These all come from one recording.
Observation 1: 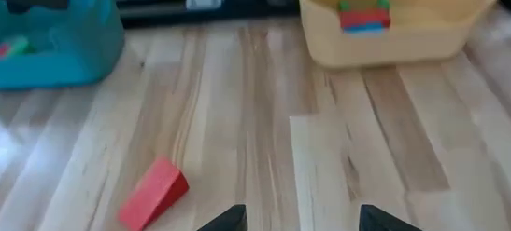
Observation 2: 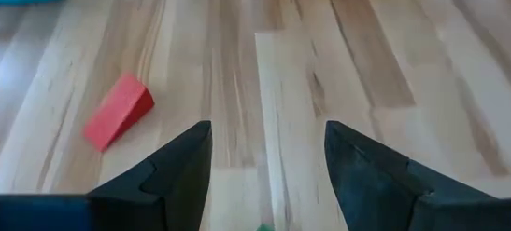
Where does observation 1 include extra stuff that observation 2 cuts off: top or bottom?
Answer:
top
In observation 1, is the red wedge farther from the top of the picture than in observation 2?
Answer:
yes
